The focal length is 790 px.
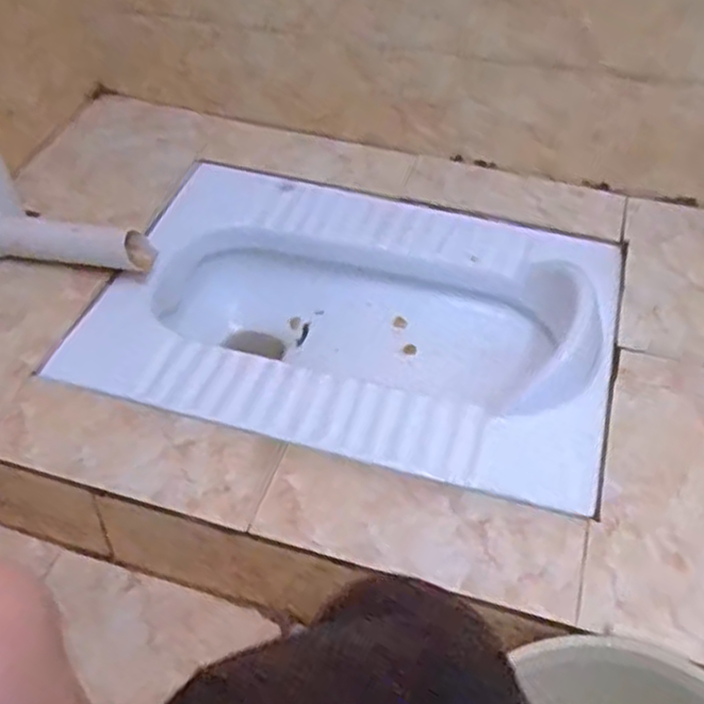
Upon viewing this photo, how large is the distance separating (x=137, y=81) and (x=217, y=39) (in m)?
0.166

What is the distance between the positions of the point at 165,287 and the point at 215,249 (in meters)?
0.081

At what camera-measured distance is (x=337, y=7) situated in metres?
0.998

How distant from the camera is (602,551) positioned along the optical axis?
2.333 feet

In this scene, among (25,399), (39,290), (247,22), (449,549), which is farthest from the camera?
(247,22)

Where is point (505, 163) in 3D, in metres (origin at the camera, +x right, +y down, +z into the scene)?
(0.207, -0.255, 1.058)

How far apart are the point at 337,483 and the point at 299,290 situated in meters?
0.365

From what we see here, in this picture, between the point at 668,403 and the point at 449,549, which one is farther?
the point at 668,403

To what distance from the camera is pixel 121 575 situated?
848 millimetres

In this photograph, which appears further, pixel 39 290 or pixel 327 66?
pixel 327 66

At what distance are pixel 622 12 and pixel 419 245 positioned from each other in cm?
36.5

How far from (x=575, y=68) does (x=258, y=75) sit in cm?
44.0

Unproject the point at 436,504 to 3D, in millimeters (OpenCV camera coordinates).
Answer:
(78, 142, 736)

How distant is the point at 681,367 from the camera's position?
87.6 cm

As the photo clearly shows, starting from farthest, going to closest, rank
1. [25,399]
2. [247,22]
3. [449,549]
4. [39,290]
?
[247,22]
[39,290]
[25,399]
[449,549]

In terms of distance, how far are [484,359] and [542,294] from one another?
0.111 metres

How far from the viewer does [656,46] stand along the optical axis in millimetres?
944

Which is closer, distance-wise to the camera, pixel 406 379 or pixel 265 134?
pixel 406 379

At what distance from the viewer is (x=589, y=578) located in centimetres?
69.0

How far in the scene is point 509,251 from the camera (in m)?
0.989

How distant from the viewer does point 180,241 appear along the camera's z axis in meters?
1.032

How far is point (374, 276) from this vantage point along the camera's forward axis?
40.94 inches

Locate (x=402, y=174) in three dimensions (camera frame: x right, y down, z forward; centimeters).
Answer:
(7.2, -25.6, 112.5)
